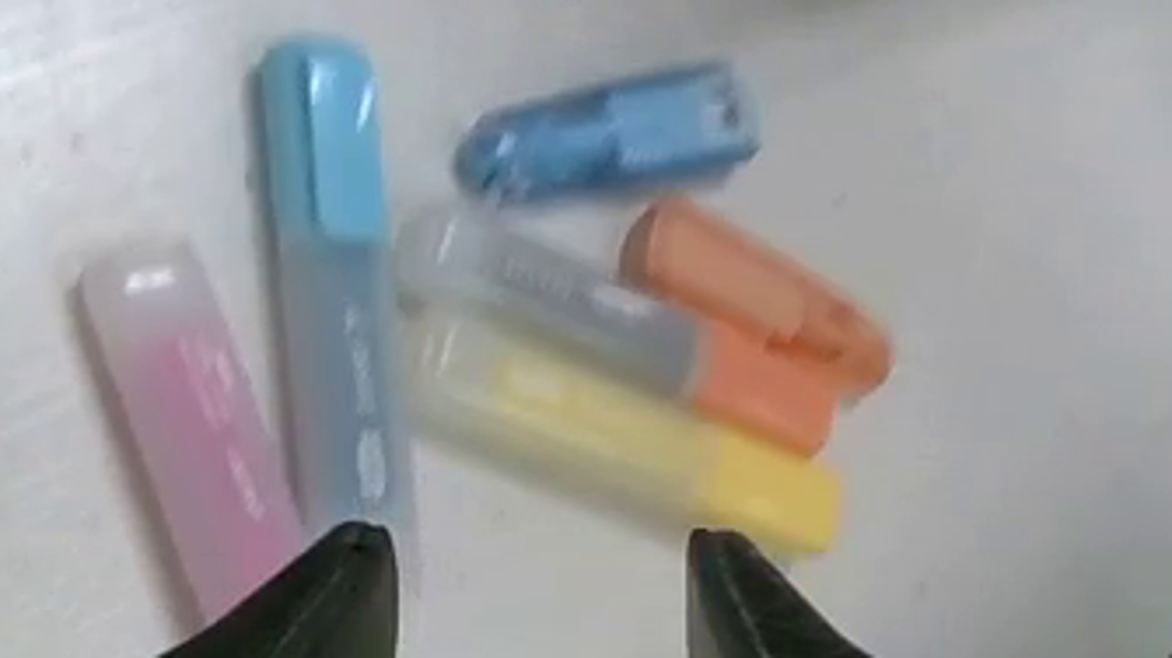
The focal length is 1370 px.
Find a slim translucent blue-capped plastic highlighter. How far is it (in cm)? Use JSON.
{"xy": [313, 85], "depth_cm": 27.9}
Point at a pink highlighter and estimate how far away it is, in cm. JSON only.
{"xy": [211, 463], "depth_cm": 26.1}
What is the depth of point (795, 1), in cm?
39.0
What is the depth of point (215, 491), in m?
0.261
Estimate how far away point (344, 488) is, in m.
0.275
